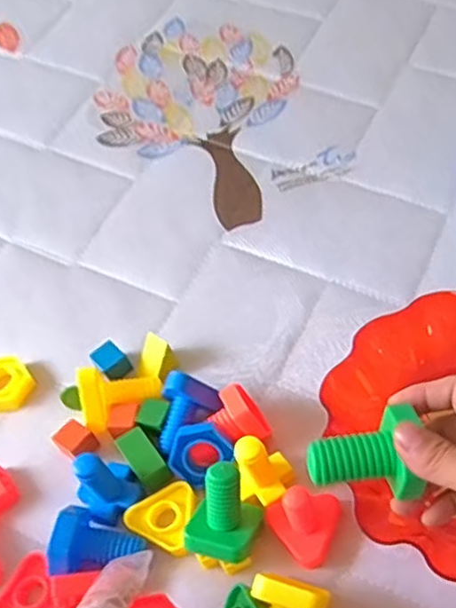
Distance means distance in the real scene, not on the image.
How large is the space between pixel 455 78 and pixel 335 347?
0.336 m

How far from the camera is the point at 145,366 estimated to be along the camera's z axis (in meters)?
0.513

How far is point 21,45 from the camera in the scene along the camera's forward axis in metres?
0.797

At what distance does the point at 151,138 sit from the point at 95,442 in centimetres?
31.9

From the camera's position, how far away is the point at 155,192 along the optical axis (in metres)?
0.641

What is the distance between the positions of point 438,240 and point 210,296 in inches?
7.59

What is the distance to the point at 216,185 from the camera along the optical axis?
632mm

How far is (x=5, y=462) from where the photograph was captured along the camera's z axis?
0.495m

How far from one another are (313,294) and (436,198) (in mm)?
147

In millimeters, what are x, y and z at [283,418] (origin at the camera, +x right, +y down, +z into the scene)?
(41, 85, 484)

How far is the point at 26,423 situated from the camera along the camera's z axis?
515mm

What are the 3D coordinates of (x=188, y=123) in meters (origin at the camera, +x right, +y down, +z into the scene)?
(-0.030, -0.161, 0.686)

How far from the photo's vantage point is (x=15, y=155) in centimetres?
69.7

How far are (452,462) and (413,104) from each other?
1.531 ft

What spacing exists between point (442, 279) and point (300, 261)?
0.117 m

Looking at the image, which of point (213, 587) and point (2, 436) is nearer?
point (213, 587)

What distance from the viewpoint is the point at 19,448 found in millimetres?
501

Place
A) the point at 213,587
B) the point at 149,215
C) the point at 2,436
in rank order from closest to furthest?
the point at 213,587 → the point at 2,436 → the point at 149,215

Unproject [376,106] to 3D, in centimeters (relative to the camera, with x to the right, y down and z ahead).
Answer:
(14.3, -17.9, 65.9)

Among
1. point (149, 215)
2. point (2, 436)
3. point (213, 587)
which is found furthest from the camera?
point (149, 215)

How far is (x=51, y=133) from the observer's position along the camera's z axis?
0.710 m
